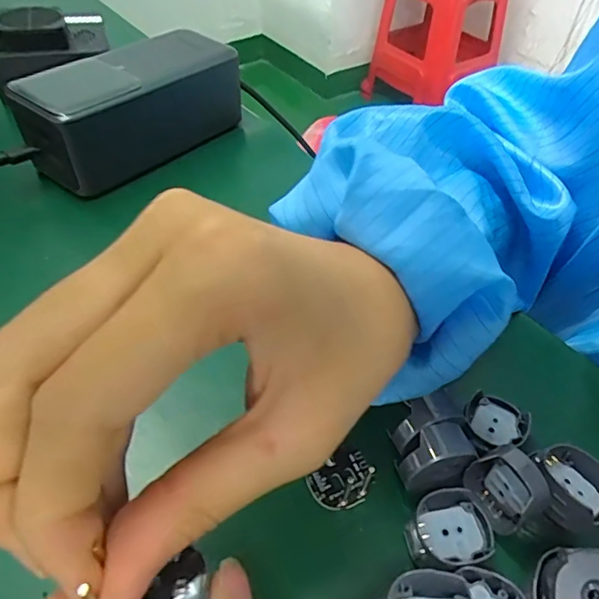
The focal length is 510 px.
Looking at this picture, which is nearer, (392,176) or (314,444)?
(314,444)

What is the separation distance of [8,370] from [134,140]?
23.5cm

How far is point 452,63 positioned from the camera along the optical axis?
1.706 m

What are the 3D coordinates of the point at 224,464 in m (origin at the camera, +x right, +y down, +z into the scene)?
(-0.017, 0.037, 0.116)

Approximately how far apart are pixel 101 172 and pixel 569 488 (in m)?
0.276

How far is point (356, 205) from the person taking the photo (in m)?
0.150

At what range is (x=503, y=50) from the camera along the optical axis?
1.841 meters

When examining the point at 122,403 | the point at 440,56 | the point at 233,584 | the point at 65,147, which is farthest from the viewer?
the point at 440,56

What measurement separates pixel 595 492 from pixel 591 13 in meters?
2.092

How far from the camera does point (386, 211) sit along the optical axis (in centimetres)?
14.8

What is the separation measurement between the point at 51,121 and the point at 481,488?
0.263 m

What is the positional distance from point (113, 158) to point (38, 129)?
0.038m

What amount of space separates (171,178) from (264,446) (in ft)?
0.821

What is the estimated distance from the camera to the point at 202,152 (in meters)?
0.343

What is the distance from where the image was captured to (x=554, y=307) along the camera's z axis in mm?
263

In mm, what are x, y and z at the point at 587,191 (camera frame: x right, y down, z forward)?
(134, -50, 232)

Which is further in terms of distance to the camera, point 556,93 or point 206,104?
point 206,104

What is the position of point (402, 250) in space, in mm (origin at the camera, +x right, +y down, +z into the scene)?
(29, -14, 144)

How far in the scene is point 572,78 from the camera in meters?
0.226

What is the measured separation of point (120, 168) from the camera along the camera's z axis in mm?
305

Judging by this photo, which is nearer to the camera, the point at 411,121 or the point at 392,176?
the point at 392,176

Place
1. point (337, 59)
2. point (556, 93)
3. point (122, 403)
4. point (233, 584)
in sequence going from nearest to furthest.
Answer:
1. point (122, 403)
2. point (233, 584)
3. point (556, 93)
4. point (337, 59)

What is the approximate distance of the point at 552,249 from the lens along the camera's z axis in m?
0.236
